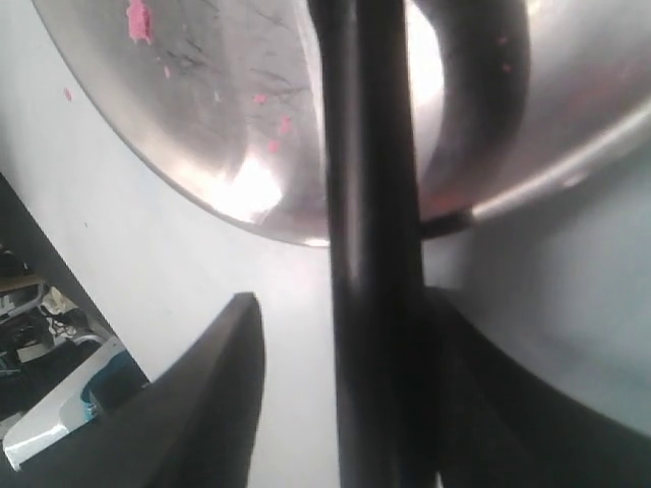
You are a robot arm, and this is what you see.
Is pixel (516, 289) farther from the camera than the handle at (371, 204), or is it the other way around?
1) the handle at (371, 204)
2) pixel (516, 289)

2

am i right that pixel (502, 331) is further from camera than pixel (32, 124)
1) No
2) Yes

1

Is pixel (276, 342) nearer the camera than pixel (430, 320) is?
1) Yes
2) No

2

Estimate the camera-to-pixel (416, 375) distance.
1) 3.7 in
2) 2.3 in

1

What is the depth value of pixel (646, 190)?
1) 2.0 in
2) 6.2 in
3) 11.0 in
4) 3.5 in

4

